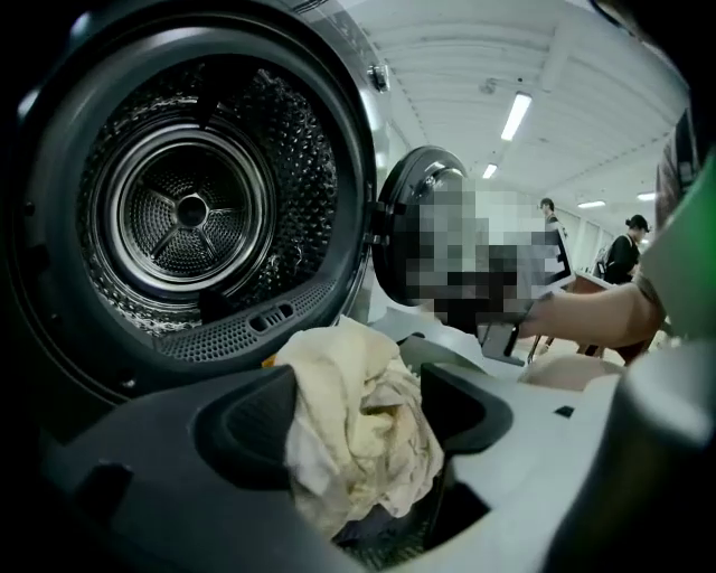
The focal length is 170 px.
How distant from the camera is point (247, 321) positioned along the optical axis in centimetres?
19.9

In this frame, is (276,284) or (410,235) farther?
(276,284)

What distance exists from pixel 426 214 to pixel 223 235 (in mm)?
619

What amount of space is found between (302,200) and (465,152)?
465.0cm

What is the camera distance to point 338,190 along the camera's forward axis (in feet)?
1.06

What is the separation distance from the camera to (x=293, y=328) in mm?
241

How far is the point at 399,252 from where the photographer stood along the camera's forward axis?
0.36 metres

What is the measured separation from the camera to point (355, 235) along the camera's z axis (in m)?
0.34

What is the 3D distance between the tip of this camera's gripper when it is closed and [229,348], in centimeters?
17.0

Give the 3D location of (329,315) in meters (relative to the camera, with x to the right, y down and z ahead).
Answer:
(-0.057, 0.059, 0.321)

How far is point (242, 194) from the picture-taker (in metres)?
0.48

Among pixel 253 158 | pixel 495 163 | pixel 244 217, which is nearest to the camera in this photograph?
pixel 253 158

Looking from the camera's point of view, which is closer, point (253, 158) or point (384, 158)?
point (384, 158)

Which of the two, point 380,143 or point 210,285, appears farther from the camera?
point 210,285

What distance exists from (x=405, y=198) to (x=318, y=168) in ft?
0.95

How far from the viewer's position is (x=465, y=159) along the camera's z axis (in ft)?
10.65

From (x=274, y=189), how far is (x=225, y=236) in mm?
247

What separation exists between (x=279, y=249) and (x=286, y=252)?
0.157ft

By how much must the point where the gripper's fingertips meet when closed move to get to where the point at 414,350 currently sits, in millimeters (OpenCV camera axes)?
(81, 53, 143)

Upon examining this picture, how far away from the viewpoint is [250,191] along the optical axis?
499 mm

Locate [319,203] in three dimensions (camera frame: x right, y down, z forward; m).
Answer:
(-0.122, -0.251, 0.482)

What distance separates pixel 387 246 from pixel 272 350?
291mm

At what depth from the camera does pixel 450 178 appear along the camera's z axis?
0.34 meters

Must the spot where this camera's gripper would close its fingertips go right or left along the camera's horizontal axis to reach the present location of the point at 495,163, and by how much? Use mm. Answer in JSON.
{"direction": "right", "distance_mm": 3282}

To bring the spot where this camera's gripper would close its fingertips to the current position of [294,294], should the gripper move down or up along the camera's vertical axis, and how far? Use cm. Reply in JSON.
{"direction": "up", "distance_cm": 3.5}

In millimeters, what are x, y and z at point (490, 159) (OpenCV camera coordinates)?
(3133, -2989, 2839)

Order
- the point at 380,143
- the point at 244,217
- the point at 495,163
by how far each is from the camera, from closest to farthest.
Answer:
1. the point at 380,143
2. the point at 244,217
3. the point at 495,163
